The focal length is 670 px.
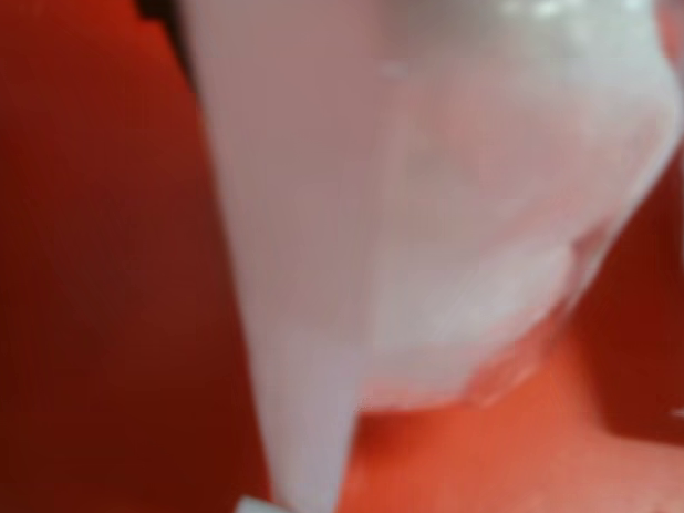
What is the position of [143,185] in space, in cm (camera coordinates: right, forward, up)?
(-3.2, 10.8, 1.1)

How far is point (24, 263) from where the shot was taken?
101 mm

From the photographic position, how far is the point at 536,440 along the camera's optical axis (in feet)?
0.289

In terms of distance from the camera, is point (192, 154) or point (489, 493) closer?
point (489, 493)

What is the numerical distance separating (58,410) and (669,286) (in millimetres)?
87

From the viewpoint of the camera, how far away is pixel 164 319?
0.318 feet

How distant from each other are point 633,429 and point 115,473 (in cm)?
6.7

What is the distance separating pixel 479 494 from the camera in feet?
0.277

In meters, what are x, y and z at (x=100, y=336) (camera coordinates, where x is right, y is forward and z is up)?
(-0.034, 0.096, -0.011)

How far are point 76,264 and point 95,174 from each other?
16 millimetres

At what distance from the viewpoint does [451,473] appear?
0.086m

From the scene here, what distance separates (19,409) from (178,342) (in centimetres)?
2.2

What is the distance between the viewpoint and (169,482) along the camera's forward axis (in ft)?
0.281

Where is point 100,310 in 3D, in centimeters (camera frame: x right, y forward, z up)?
(-3.5, 9.8, -0.8)

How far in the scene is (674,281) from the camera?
0.326 ft

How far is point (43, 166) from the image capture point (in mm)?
109

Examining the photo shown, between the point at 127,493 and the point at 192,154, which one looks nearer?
the point at 127,493

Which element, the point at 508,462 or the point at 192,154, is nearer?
the point at 508,462

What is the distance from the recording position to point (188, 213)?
106 mm
